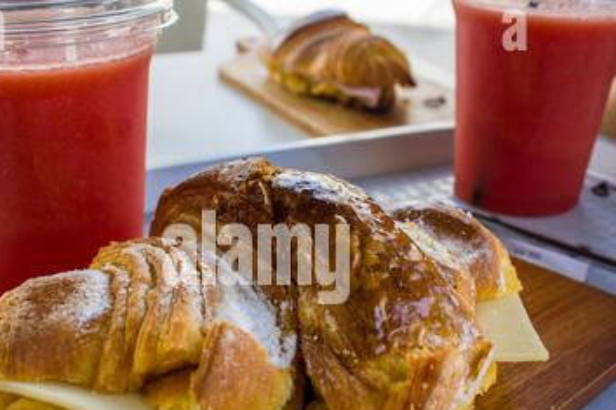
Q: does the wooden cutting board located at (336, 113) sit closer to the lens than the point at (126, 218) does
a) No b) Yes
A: a) No
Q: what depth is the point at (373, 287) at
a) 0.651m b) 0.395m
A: b) 0.395m
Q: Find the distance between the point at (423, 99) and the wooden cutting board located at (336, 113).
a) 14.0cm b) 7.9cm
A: b) 7.9cm
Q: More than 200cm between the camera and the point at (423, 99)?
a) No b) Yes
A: a) No
